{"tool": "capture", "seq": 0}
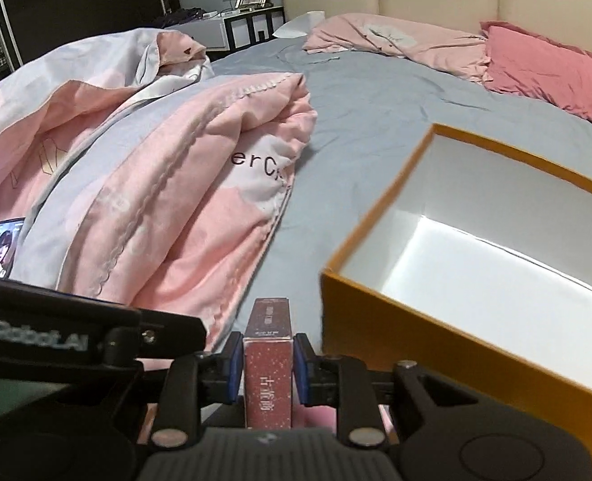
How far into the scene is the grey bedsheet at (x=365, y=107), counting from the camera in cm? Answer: 58.9
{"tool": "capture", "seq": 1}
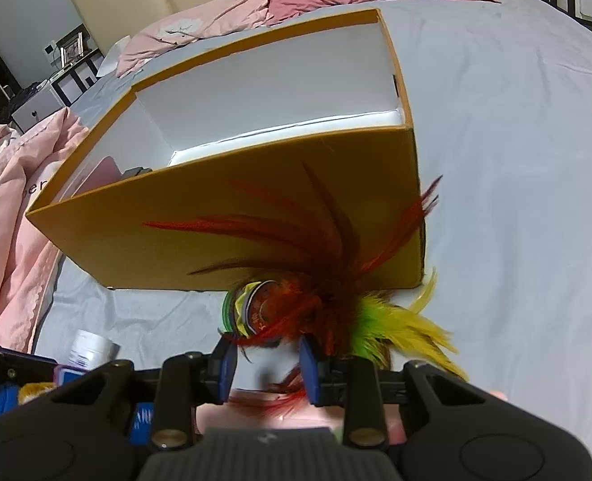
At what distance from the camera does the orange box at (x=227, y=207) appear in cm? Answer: 16.5
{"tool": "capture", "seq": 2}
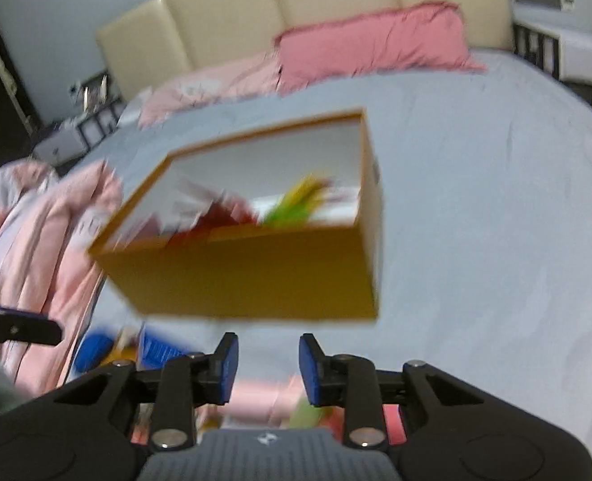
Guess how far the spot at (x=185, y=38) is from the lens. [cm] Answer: 121.5
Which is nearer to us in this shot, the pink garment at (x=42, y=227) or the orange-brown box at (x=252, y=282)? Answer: orange-brown box
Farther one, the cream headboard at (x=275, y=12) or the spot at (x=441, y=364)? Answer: cream headboard at (x=275, y=12)
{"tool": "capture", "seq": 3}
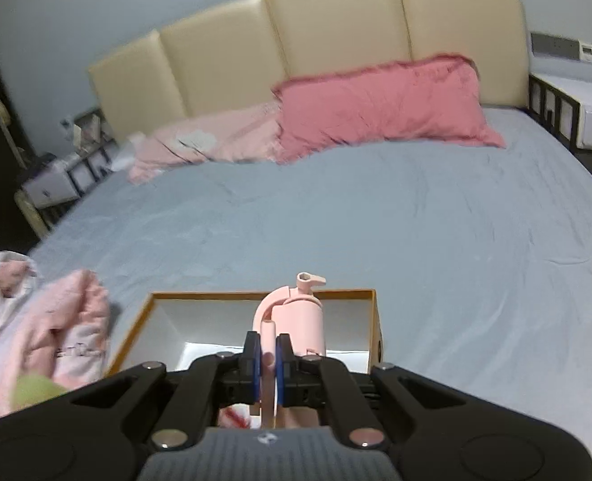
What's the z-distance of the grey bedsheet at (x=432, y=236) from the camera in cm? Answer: 54.7
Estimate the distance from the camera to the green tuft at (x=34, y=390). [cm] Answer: 32.2
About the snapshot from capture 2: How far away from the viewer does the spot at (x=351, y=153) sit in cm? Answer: 40.2
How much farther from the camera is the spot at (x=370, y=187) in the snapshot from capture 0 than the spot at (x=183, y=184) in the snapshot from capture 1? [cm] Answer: 24.4
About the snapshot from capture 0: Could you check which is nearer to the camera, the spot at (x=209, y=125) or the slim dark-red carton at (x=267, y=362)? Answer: slim dark-red carton at (x=267, y=362)
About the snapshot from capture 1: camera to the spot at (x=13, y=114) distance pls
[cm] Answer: 118.4
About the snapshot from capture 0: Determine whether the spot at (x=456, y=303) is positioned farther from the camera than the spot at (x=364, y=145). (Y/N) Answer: N
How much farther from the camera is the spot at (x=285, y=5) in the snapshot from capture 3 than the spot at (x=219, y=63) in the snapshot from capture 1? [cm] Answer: 66.0
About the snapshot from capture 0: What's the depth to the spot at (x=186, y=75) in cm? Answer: 38.8
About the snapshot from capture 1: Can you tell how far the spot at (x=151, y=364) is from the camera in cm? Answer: 22.1
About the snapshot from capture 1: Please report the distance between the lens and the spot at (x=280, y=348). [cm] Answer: 20.5
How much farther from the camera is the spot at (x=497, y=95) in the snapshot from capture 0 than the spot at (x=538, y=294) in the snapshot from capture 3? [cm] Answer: 25.9
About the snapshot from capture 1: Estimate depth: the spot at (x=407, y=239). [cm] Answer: 16.2
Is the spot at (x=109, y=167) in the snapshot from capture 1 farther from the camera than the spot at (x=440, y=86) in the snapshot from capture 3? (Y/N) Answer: N
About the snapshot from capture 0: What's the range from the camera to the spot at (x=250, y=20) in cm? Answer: 121.9
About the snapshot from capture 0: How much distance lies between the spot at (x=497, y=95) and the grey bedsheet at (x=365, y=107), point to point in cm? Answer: 38.0
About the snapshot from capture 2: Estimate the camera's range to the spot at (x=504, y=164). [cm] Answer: 42.4
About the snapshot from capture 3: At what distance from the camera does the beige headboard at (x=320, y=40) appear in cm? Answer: 102.2
